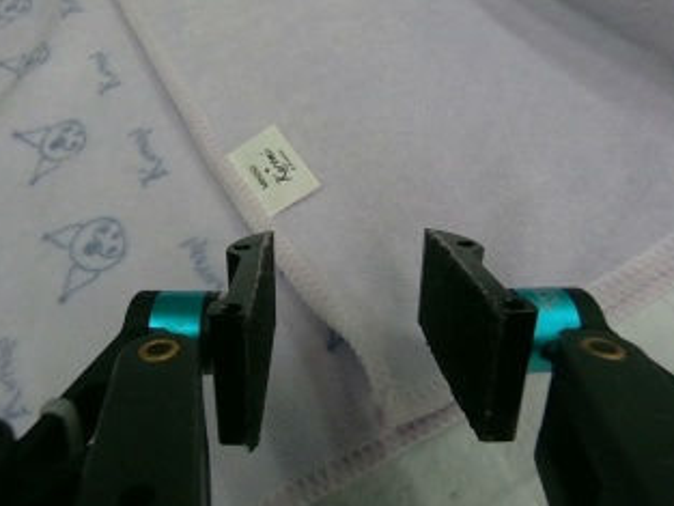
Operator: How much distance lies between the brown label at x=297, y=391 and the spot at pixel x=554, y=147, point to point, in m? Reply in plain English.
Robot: No brown label in view, so I can't say.
Operator: What depth would a depth sensor at the camera report for the spot at pixel x=655, y=192, in m? Reply in plain English.
Robot: About 0.14 metres.
Operator: The small white label closer than 0.3 metres to the lens? True or false?
Robot: true
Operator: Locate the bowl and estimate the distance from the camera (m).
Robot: I can't see the bowl here.
